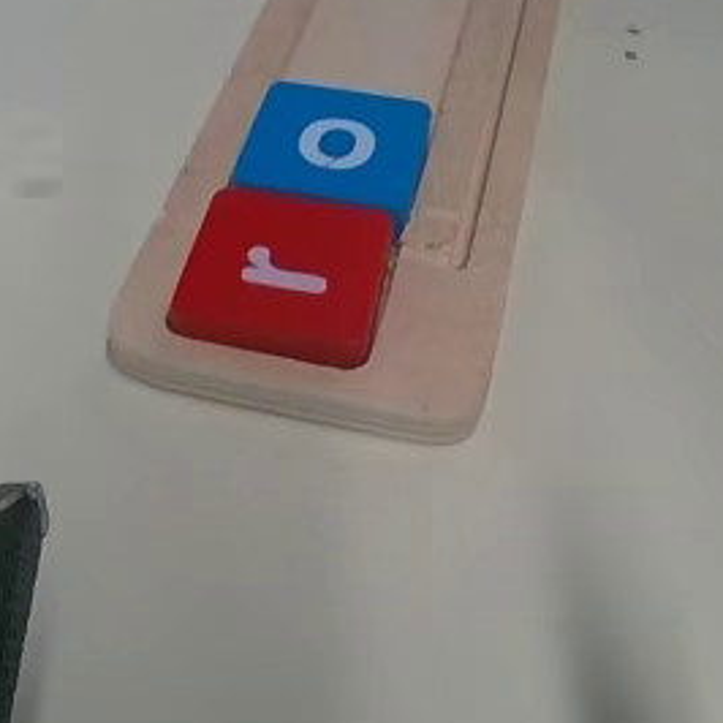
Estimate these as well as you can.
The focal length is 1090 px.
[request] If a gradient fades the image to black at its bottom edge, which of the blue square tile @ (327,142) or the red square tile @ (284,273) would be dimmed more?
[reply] the red square tile
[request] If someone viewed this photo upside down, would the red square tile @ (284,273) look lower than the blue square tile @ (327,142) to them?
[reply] no
